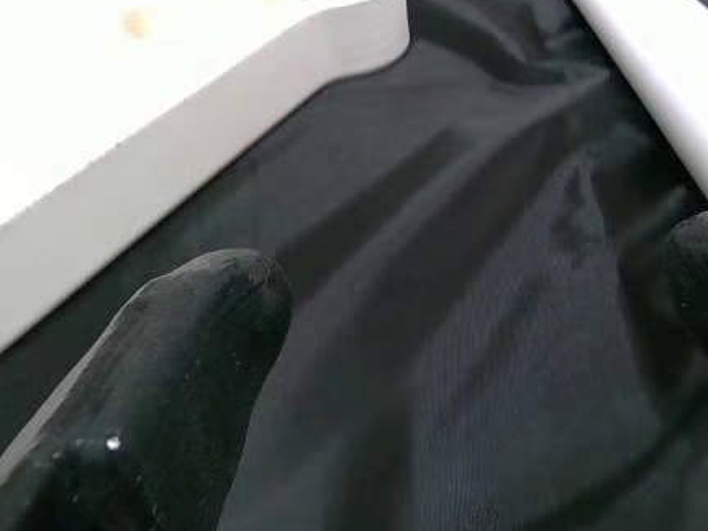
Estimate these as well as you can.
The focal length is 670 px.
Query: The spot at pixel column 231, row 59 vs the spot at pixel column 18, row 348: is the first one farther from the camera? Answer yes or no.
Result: Yes
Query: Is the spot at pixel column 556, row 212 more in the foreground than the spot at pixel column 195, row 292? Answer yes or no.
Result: No
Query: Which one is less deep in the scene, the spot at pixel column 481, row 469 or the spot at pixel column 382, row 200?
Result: The spot at pixel column 481, row 469
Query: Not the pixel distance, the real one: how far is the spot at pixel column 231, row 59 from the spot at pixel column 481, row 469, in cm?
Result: About 18.9 cm
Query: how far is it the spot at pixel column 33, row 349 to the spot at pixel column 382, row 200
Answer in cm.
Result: About 12.0 cm
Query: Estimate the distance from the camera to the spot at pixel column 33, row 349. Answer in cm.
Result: About 21.4 cm
